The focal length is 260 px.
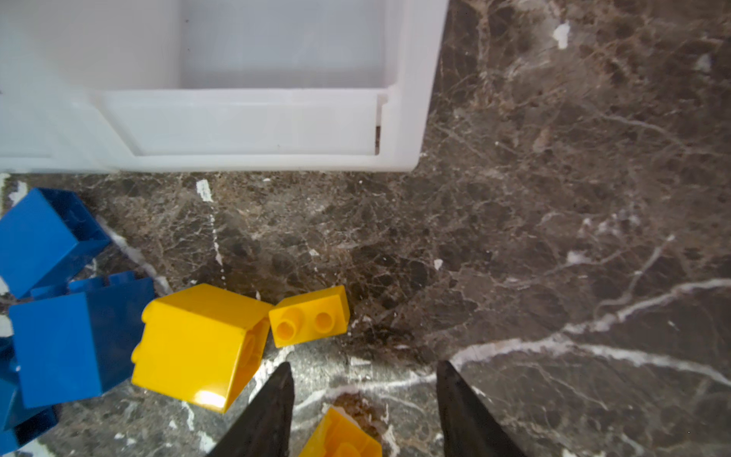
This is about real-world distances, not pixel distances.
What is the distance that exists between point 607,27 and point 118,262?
0.265m

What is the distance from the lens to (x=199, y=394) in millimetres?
99

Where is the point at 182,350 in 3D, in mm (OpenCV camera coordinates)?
(-70, 44, 99)

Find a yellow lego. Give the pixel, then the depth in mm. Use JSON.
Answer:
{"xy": [339, 437], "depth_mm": 118}

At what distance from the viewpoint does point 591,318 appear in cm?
12.7

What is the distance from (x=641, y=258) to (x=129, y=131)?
8.78 inches

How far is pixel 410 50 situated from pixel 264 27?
0.309 feet

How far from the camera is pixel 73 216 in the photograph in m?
0.123

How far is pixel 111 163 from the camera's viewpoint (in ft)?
0.320

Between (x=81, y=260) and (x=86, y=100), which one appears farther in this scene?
(x=81, y=260)

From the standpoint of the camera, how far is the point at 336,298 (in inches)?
4.36

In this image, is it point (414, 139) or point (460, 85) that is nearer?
point (414, 139)

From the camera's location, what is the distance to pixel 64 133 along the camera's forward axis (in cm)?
8.7

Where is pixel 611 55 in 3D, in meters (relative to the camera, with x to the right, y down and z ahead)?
(0.118, -0.078, 0.125)

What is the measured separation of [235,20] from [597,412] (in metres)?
0.252

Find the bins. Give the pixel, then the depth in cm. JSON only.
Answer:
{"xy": [252, 122], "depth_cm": 8.7}

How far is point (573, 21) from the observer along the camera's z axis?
0.125m

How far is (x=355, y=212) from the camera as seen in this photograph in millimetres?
129
